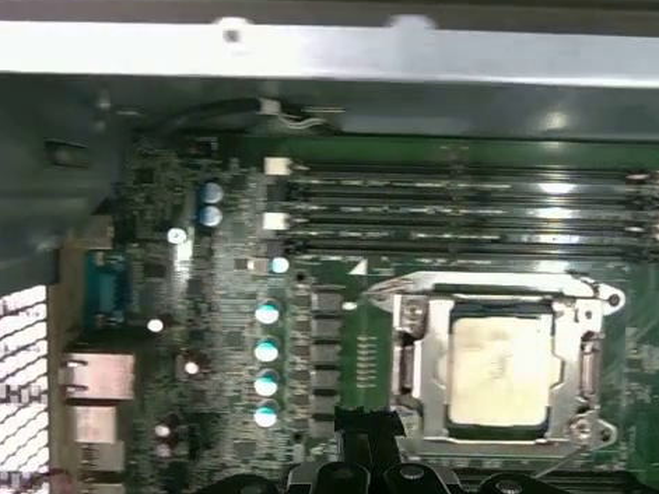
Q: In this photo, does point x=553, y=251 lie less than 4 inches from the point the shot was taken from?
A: no
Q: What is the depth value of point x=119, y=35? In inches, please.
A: 2.8 inches
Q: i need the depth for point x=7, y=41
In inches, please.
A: 2.8 inches
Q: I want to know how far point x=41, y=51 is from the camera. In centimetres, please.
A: 7.1 centimetres
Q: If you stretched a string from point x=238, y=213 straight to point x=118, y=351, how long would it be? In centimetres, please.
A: 6.9 centimetres
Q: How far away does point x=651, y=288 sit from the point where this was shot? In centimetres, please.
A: 22.5 centimetres
